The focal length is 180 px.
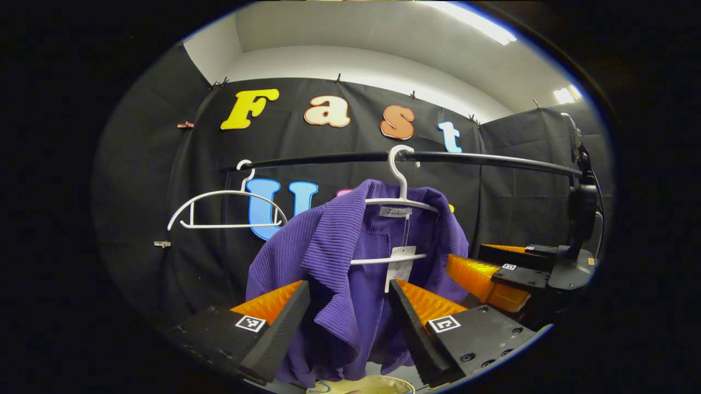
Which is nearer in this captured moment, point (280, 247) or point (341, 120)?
point (280, 247)

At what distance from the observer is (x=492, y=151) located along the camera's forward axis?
0.833m

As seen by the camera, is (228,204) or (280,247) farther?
(228,204)

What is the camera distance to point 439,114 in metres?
0.918

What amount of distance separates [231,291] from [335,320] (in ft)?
2.851

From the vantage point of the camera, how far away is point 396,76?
4.019 feet

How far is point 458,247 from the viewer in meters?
0.221

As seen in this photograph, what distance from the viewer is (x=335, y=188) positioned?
2.463ft

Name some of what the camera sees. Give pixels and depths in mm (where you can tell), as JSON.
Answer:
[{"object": "purple jacket", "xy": [350, 257], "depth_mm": 166}, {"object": "hamper", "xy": [378, 384]}, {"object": "bare white hanger", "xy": [228, 205]}]

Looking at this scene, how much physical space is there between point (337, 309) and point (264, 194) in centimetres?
69.3

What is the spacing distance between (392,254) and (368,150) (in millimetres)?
658

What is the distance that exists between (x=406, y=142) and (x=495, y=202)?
670 millimetres

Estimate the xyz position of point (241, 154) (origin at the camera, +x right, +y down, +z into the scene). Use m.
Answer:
(-0.520, -0.253, 0.697)

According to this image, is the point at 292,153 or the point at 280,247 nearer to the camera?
the point at 280,247

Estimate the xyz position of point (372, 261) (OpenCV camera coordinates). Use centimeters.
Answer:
(3.2, 9.8, 23.4)

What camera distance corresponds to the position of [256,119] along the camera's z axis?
72.3cm

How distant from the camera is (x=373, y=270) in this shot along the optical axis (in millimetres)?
242

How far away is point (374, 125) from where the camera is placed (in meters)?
0.821
